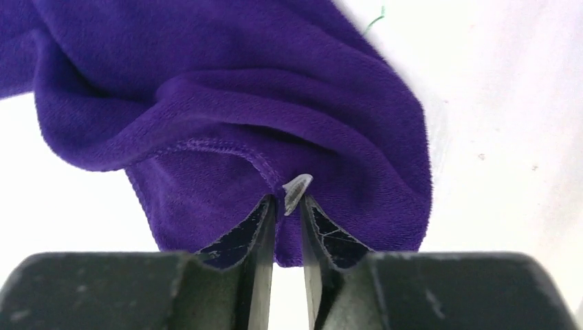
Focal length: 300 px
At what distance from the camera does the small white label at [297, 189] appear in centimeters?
Somewhere near 14.0 cm.
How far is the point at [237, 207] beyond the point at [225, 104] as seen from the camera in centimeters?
3.7 cm more distance.
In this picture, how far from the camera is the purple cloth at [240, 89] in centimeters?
It's 13.0 cm away.
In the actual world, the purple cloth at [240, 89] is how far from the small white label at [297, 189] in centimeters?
About 5.2 cm, straight-line.
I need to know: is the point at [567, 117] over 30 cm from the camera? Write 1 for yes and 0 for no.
0
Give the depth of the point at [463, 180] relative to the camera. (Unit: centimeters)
The depth is 15.0 cm.
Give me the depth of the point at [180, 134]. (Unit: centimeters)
I'd estimate 12.9 cm.
